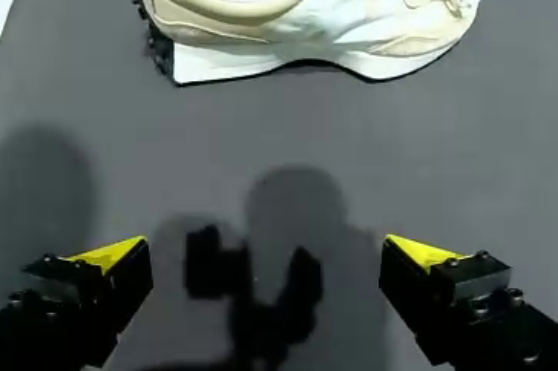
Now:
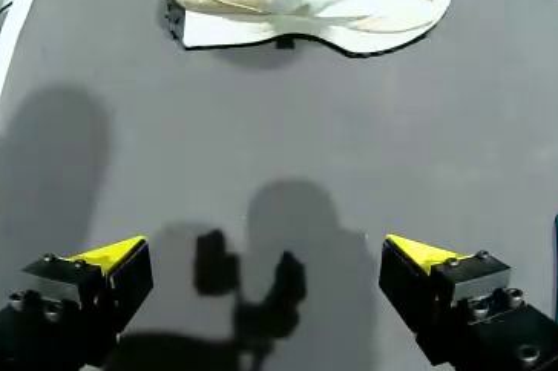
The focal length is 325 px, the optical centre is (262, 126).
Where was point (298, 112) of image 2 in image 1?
[313, 154]
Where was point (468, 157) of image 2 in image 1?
[497, 186]
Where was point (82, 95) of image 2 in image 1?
[62, 142]
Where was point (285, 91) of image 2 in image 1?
[297, 128]
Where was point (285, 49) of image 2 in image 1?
[294, 75]
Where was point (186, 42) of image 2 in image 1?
[177, 77]
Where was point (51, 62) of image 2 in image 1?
[26, 101]
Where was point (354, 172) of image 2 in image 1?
[379, 219]
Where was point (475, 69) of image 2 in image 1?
[501, 85]
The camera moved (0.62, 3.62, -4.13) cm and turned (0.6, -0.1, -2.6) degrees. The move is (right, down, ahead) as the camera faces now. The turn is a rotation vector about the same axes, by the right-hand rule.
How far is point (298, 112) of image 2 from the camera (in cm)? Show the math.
Same point in image 1: (313, 154)
Lens distortion: small
With the camera's turn undone = (313, 154) rotated by (-0.6, 0.1, 2.6) degrees = (312, 160)
Parallax in y = 160 - 112 = 48 px
Pixels from centre = 160 - 126 = 34 px
Depth = (focal length · move down - pixels from centre · move ahead) / parallax = (325 · 3.62 - 34 · (-4.13)) / 48 = (1176.5 - (-140.42)) / 48 = 1316.92 / 48 = 27.4 cm
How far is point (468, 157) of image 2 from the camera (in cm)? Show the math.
Same point in image 1: (497, 186)
Lens distortion: too large to triangulate
Estimated depth ≈ 27.2 cm
